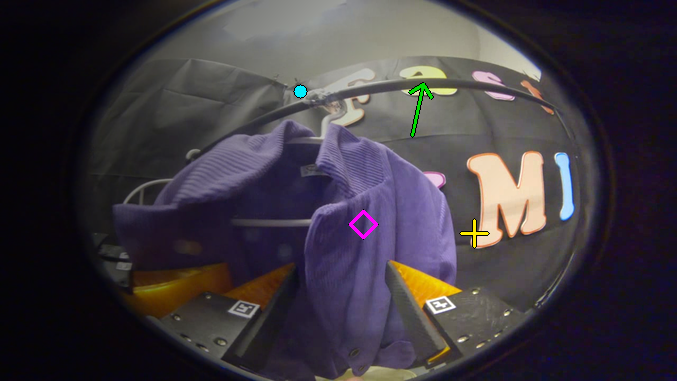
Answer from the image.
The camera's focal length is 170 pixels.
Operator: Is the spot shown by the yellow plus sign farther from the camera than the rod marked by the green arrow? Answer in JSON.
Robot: {"estimate": true}
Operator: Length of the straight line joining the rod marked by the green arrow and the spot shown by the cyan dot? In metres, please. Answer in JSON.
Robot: {"estimate_m": 0.883}
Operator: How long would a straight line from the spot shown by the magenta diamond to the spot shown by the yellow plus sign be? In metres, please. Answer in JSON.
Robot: {"estimate_m": 0.401}
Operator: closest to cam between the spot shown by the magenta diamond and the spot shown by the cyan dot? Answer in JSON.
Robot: {"estimate": "spot shown by the magenta diamond"}
